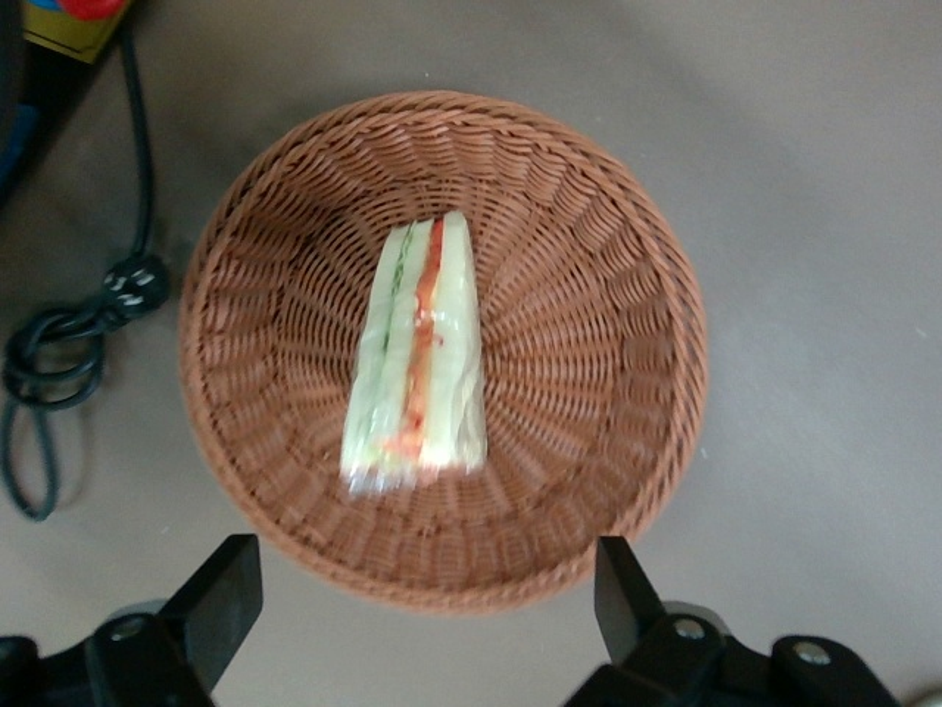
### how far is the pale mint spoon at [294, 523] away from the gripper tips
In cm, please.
I can't see the pale mint spoon here.

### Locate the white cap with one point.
There isn't a white cap in this view.

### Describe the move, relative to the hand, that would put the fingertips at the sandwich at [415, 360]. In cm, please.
1.5 cm left, 3.5 cm up, 10.8 cm forward

